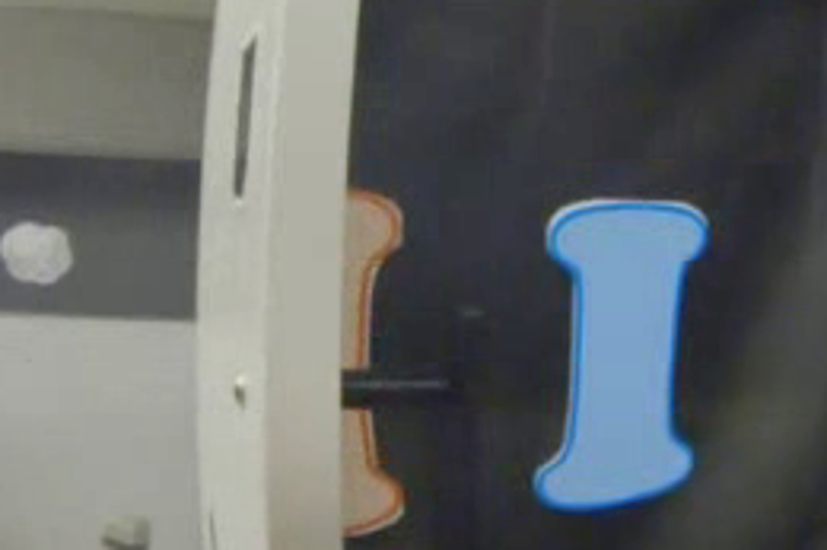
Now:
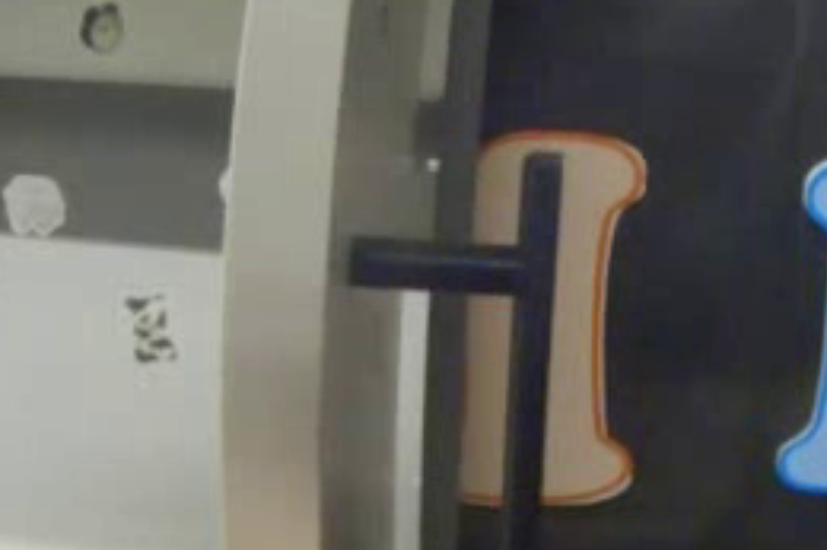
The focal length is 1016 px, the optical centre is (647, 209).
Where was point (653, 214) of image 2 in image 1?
[409, 262]
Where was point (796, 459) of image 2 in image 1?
[552, 480]
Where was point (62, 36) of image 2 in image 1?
out of view
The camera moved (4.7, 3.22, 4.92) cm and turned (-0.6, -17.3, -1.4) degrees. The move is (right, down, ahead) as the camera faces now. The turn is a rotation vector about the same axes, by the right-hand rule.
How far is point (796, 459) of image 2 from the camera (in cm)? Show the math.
In image 1: (552, 480)
Lens distortion: too large to triangulate
Depth ≈ 79.6 cm
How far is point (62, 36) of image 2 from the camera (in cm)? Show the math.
In image 1: out of view, so can't triangulate
Depth ≈ 63.1 cm
